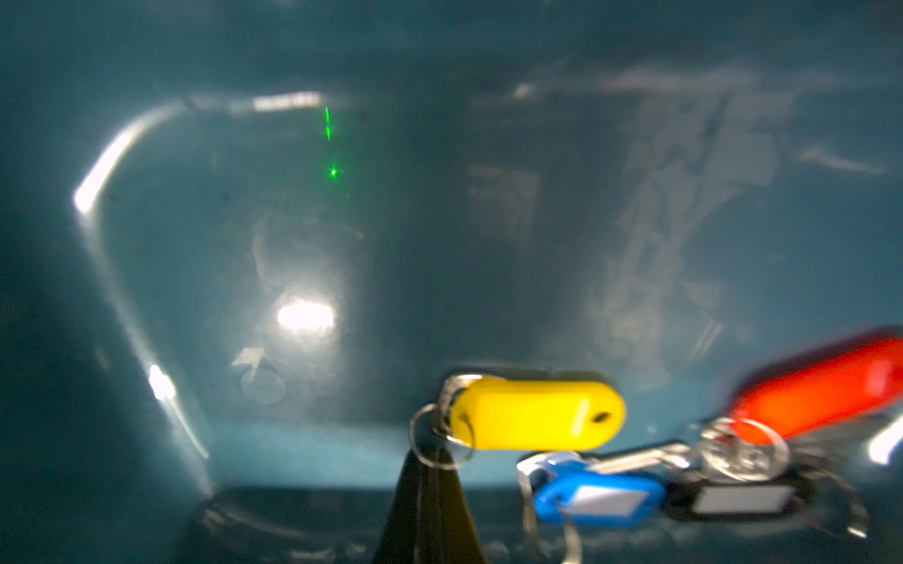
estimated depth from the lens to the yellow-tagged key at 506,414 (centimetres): 8.8
